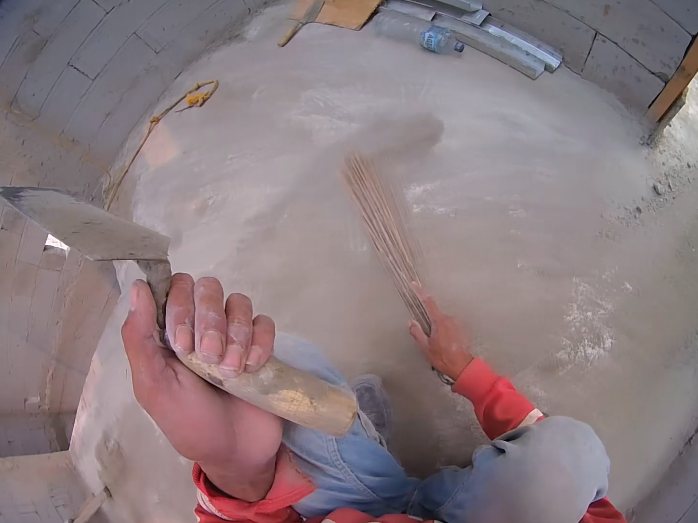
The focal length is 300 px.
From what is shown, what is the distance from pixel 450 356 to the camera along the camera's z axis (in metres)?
0.441

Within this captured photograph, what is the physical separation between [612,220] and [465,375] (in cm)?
53.1

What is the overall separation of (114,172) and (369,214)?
1494mm

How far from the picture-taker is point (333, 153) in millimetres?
741

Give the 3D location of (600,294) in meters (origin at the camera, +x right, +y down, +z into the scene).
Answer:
(0.558, 0.072, 0.480)

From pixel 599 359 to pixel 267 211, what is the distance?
89.9 cm

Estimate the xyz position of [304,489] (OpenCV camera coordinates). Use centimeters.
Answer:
(-4.0, 18.6, 18.7)

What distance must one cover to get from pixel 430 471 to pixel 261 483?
46.3 cm

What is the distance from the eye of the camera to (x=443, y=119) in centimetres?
66.9

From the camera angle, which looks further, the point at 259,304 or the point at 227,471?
the point at 259,304

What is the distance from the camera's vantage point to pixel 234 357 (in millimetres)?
133

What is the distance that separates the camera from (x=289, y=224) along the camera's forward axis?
73.1 centimetres

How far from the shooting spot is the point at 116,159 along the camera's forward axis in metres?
1.189

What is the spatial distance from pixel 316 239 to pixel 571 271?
1.953 feet

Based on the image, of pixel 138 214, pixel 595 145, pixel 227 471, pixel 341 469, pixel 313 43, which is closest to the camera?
pixel 227 471

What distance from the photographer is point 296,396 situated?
15.3 cm

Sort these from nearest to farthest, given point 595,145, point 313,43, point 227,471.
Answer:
point 227,471 → point 595,145 → point 313,43

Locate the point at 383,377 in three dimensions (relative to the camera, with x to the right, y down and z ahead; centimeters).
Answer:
(7.3, 25.0, 60.1)

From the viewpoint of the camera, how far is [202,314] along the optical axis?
0.132m

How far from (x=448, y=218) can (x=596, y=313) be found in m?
0.414

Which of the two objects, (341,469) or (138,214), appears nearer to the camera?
(341,469)

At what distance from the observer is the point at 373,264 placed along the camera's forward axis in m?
0.654
